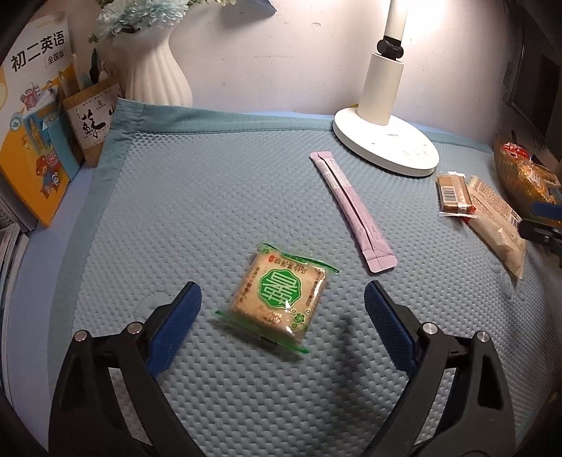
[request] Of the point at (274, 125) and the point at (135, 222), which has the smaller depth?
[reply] point at (135, 222)
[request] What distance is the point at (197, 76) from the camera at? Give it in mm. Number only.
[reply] 244
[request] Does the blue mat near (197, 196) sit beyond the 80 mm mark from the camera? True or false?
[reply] true
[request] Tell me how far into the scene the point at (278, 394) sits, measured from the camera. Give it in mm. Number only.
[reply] 93
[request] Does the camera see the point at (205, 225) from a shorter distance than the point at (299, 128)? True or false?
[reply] true
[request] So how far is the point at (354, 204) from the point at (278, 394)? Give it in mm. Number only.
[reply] 151
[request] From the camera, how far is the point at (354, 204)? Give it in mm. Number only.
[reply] 173
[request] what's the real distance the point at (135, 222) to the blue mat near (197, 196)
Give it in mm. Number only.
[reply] 61
